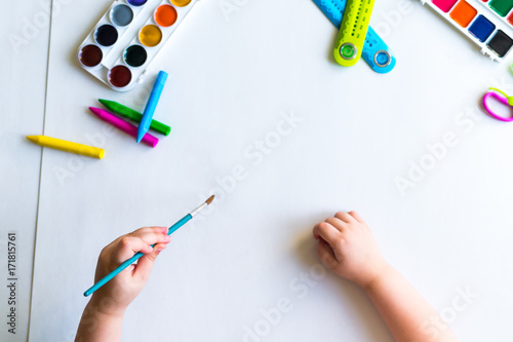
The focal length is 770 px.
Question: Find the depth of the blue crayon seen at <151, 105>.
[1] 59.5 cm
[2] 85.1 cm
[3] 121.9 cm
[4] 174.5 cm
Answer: [2]

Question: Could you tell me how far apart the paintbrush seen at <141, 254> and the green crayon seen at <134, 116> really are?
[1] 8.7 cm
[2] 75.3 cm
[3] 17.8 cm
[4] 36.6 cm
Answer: [3]

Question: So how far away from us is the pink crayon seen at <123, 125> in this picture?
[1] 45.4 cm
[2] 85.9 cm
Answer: [2]

